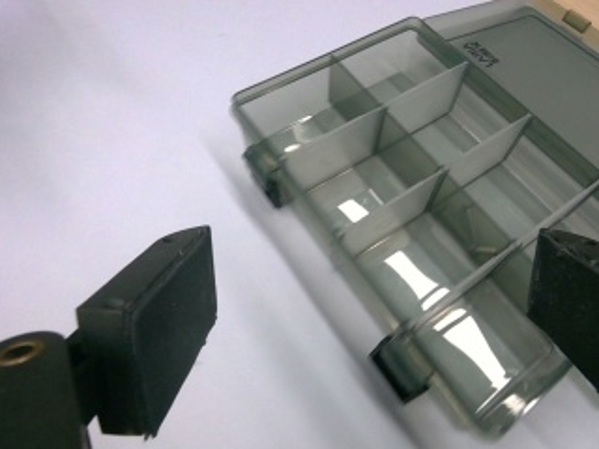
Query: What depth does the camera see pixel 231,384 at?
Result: 19.0 centimetres
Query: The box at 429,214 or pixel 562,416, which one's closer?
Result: pixel 562,416
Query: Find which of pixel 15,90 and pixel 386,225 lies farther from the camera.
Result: pixel 15,90
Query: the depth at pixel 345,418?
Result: 18.0 centimetres
